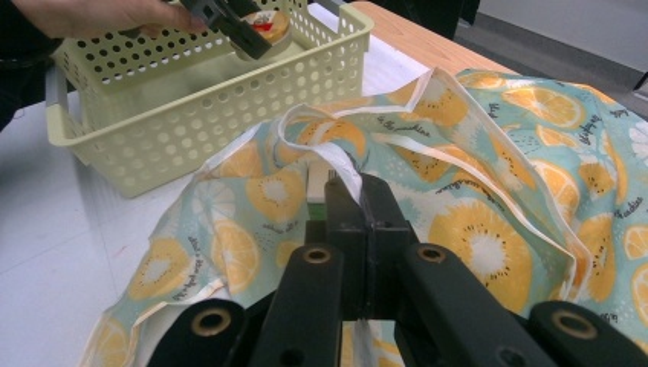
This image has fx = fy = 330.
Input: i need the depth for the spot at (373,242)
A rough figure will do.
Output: About 8cm
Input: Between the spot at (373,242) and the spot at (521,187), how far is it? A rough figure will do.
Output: About 14cm
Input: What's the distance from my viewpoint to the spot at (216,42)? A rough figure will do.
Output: About 45cm
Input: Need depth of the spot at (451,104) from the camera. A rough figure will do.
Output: About 19cm
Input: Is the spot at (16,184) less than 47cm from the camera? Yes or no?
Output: Yes
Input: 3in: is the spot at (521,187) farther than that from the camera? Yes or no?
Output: Yes
